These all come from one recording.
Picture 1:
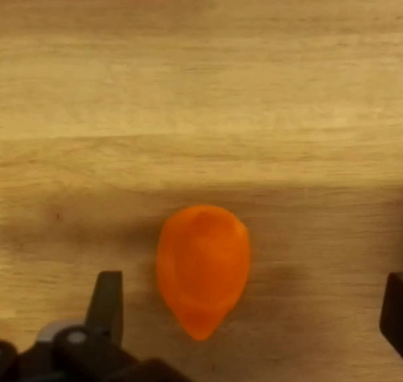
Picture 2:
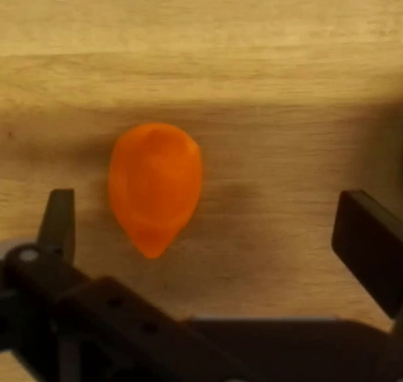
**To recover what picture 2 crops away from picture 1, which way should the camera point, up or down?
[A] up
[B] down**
[A] up

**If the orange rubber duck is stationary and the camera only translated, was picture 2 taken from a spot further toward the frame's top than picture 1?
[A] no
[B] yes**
[A] no

